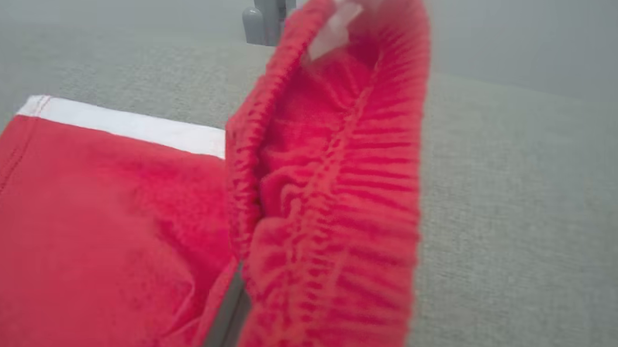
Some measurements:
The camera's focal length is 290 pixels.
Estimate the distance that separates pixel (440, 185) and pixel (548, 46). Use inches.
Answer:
Straight line: 14.1 inches.
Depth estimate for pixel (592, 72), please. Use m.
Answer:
Looks like 0.403 metres.
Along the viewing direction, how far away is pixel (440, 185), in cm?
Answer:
I'd estimate 19.1 centimetres.
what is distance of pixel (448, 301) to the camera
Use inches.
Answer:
Around 5.9 inches.
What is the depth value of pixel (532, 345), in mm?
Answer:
Maybe 142 millimetres.
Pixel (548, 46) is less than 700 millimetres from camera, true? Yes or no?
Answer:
Yes.
